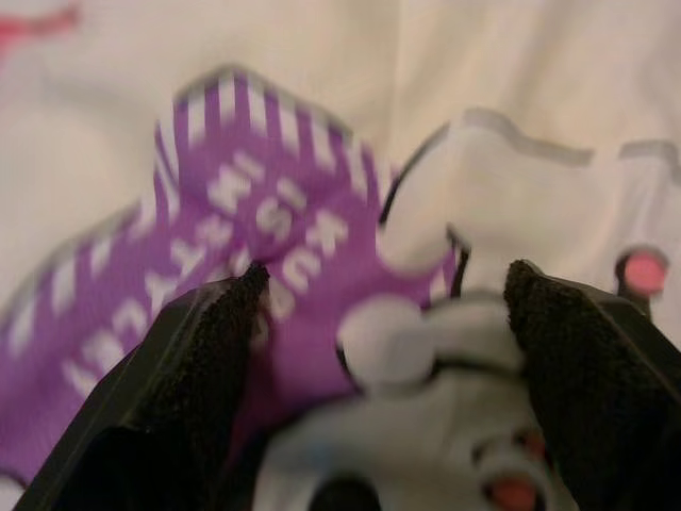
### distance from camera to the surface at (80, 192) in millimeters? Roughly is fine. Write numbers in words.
One hundred five millimetres

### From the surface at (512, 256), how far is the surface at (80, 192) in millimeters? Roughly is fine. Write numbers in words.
One hundred nine millimetres

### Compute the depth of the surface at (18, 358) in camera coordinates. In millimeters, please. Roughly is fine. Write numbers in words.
Eighty-five millimetres

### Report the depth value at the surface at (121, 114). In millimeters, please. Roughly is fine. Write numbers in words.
One hundred twelve millimetres

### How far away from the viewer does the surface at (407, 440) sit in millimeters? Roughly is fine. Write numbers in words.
Ninety-three millimetres

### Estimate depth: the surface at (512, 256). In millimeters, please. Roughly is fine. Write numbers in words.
One hundred seven millimetres

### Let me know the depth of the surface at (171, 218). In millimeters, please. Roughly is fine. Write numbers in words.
One hundred millimetres

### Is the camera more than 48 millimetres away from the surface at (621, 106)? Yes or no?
Yes

